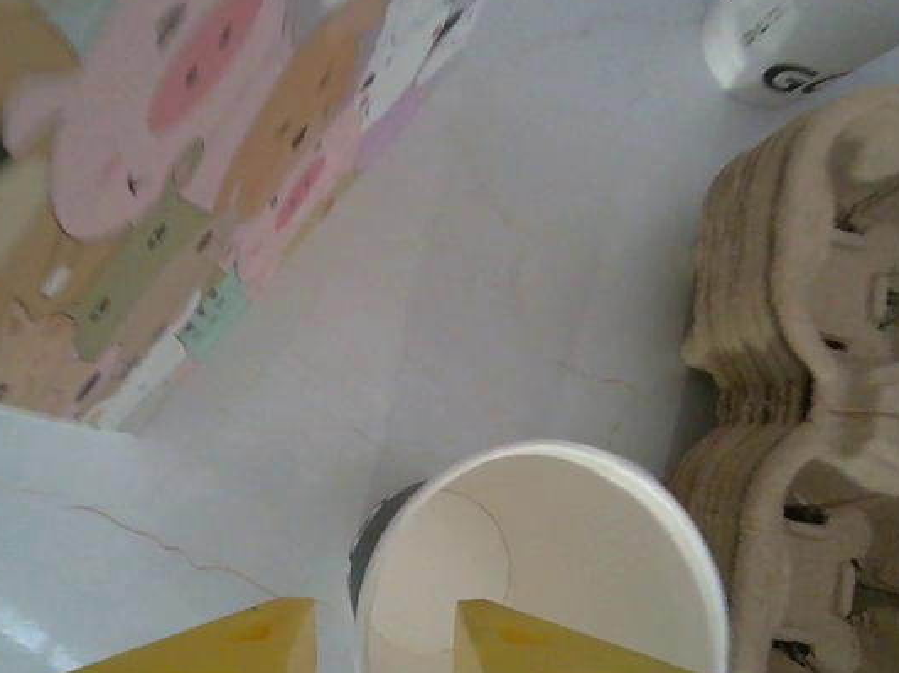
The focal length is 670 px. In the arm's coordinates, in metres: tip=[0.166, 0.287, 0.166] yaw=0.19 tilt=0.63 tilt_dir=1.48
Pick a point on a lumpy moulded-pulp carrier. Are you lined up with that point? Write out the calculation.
Lumpy moulded-pulp carrier: at (803, 380)
Spot straight below the gripper: (301, 541)
Gap right in the picture ≈ 0.148 m
Gap up in the picture ≈ 0.054 m
Picture right, in the arm's axes = (cos(yaw), sin(yaw)) = (cos(0.19), sin(0.19)) = (0.982, 0.189)
Picture up, in the arm's axes = (-sin(yaw), cos(yaw)) = (-0.189, 0.982)
Move = gap right × picture right + gap up × picture up = 0.148 × (0.982, 0.189) + 0.054 × (-0.189, 0.982) = (0.135, 0.081) m
Target = tip + move = (0.166, 0.287) + (0.135, 0.081) = (0.301, 0.368) m
Distance to move = √(0.135² + 0.081²) = 0.157 m
Lined up (within 0.02 m)? 0.157 ≥ 0.02, so no
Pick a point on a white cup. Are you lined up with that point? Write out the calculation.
White cup: at (790, 41)
Spot straight below the gripper: (301, 541)
Gap right in the picture ≈ 0.187 m
Gap up in the picture ≈ 0.198 m
Picture right, in the arm's axes = (cos(yaw), sin(yaw)) = (cos(0.19), sin(0.19)) = (0.982, 0.189)
Picture up, in the arm's axes = (-sin(yaw), cos(yaw)) = (-0.189, 0.982)
Move = gap right × picture right + gap up × picture up = 0.187 × (0.982, 0.189) + 0.198 × (-0.189, 0.982) = (0.146, 0.230) m
Target = tip + move = (0.166, 0.287) + (0.146, 0.230) = (0.312, 0.517) m
Distance to move = √(0.146² + 0.230²) = 0.272 m
Lined up (within 0.02 m)? 0.272 ≥ 0.02, so no
